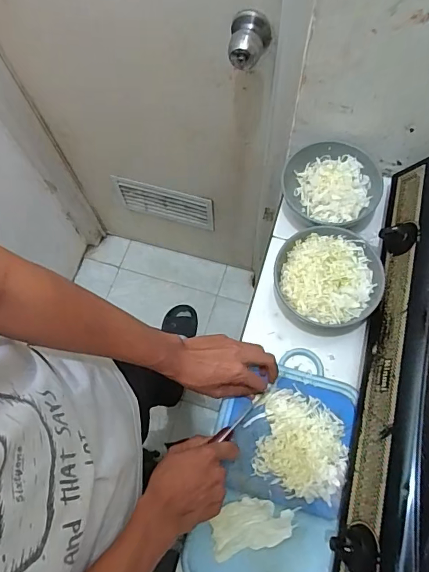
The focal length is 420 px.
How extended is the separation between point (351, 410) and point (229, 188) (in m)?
0.69

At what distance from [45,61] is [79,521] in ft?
3.08

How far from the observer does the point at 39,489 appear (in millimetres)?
346

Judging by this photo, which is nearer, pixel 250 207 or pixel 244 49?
pixel 244 49

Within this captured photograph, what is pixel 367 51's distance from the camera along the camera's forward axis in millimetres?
541

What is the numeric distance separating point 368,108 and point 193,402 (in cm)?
109.4

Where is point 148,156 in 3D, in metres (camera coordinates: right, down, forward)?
(-0.183, -0.359, 1.162)

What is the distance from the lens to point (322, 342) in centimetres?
66.2

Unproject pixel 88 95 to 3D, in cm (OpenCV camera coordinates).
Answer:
(-30.4, -45.9, 100.8)

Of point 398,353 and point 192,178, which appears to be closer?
point 398,353

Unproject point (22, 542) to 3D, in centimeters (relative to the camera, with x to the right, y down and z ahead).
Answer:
(-14.4, 19.2, 31.7)

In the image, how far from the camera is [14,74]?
973 millimetres

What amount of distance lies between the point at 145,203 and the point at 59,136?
1.058ft

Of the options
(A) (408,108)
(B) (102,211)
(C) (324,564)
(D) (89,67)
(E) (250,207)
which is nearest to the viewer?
(C) (324,564)

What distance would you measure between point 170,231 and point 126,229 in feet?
0.67

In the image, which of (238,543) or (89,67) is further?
(89,67)

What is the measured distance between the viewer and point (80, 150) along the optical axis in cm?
117.9

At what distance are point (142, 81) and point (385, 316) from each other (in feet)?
2.42

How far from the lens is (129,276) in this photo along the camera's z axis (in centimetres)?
159.8

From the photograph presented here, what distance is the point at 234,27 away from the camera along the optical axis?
0.64 metres

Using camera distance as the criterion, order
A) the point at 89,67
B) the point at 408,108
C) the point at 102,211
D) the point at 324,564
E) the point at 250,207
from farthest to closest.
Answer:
the point at 102,211, the point at 250,207, the point at 89,67, the point at 408,108, the point at 324,564

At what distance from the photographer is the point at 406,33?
508mm

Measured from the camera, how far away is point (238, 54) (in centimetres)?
64.2
